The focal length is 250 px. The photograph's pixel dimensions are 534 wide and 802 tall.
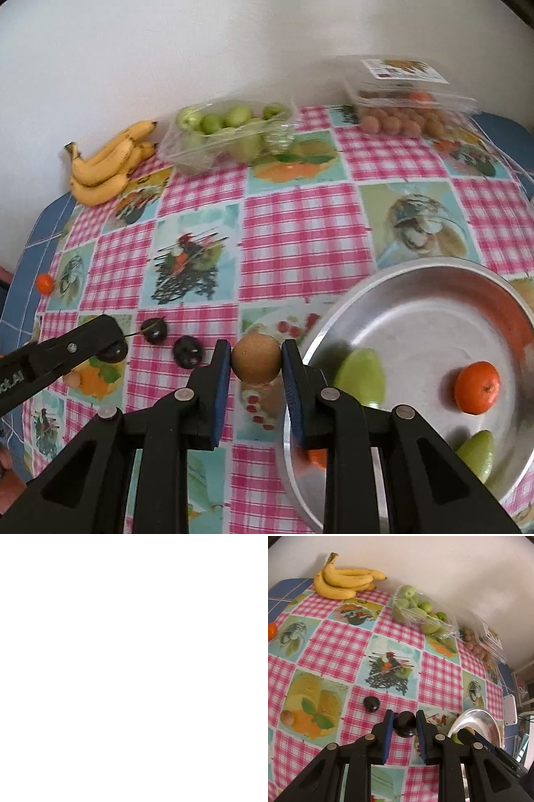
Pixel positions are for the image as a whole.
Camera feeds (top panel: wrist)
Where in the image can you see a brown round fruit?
(256, 358)

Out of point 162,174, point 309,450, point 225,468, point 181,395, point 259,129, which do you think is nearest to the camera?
point 181,395

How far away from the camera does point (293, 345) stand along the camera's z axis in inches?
4.39

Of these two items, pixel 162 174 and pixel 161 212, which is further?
pixel 162 174

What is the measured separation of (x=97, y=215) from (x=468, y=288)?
20.70 inches

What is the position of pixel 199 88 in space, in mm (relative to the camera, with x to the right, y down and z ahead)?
(-105, -295, 326)

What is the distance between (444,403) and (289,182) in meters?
0.263

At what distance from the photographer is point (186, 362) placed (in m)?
0.191

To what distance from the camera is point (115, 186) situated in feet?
1.175

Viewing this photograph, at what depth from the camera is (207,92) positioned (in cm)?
33.4

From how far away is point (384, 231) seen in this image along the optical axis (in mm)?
218

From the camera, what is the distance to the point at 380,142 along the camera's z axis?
27.5cm

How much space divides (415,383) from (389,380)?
0.022 metres

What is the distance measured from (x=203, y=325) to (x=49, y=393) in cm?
28.9

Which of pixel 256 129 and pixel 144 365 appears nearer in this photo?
pixel 144 365

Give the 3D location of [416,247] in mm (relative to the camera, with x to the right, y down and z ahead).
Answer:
(138, -20, 203)

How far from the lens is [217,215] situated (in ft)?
0.911

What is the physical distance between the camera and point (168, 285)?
0.832 ft
